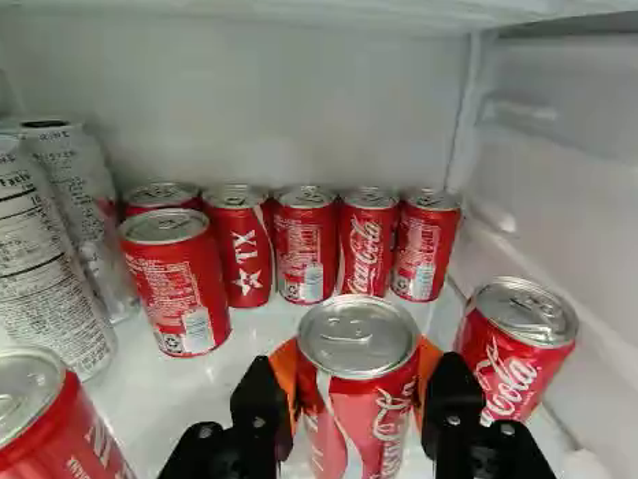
depth of pixel x=420, y=312
Reply in plain English. -> I'd say 318 millimetres.
distance camera pixel x=571, y=345
Reply in plain English. -> 136 millimetres or so.
Need the camera-distance difference: pixel x=263, y=334 minus pixel x=77, y=413. Reply in plain English. -> Roughly 165 millimetres farther from the camera.
Judging by depth only, is pixel x=438, y=179 nearer to the viewer than pixel x=62, y=275? -> no
Estimate the distance between the camera and pixel x=97, y=363. Reply in plain English. -> Somewhere near 236 millimetres.
